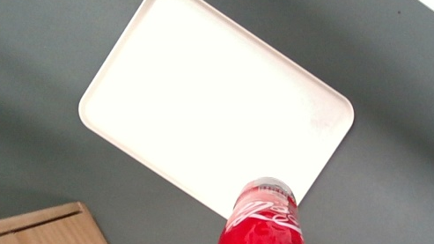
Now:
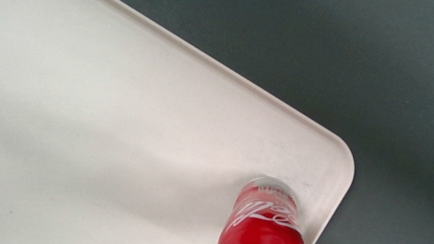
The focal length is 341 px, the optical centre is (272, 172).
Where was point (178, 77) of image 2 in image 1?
[258, 62]
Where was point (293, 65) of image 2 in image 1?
[321, 58]
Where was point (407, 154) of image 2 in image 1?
[384, 111]
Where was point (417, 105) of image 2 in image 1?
[391, 83]
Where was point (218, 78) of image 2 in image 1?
[280, 64]
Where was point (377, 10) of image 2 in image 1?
[370, 29]
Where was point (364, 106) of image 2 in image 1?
[360, 82]
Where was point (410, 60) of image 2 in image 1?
[388, 58]
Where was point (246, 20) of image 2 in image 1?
[297, 33]
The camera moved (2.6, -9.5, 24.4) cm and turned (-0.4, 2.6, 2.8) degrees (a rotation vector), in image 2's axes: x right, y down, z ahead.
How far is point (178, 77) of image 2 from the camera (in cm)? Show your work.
Same point in image 1: (258, 62)
Lens distortion: small
Corrected for the turn = (258, 62) rotated by (0.4, -2.6, -2.8) degrees = (237, 60)
Parallax in x = 237 - 178 = 59 px
Pixels from centre = 237 - 272 = -35 px
Depth = (focal length * move right - pixels from centre * move ahead) / parallax = (341 * 2.6 - (-35) * 24.4) / 59 = (886.6 - (-854)) / 59 = 1740.6 / 59 = 29.5 cm
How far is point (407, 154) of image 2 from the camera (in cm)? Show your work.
Same point in image 1: (384, 111)
Lens distortion: small
Corrected for the turn = (384, 111) rotated by (0.4, -2.6, -2.8) degrees = (364, 104)
Parallax in y = 104 - 154 = -50 px
Pixels from centre = 104 - 172 = -68 px
Depth = (focal length * move down - pixels from centre * move ahead) / parallax = (341 * (-9.5) - (-68) * 24.4) / (-50) = (-3239.5 - (-1659.2)) / (-50) = -1580.3 / (-50) = 31.6 cm
